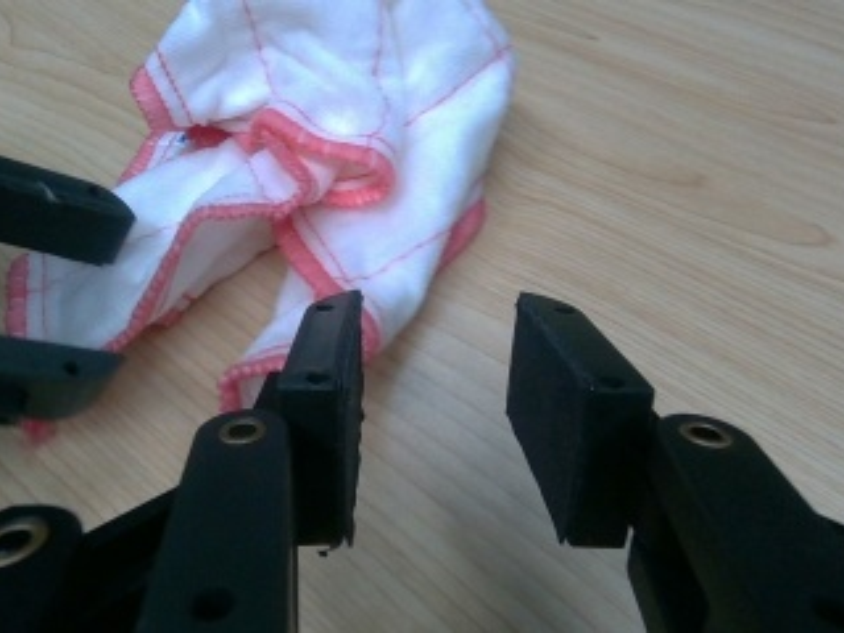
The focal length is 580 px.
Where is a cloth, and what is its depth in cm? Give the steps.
Pixel: (323, 104)
Edge pixels: (135, 98), (429, 285)
Size in the image = sqrt((429 - 135)^2 + (285 - 98)^2) = 348 px
Physical size: about 10.5 cm
Depth = focal length * physical size / size in the image = 580 * 10.5 / 348 = 17.5 cm
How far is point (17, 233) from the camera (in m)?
0.15
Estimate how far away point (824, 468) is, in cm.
14.2
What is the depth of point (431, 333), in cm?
16.9
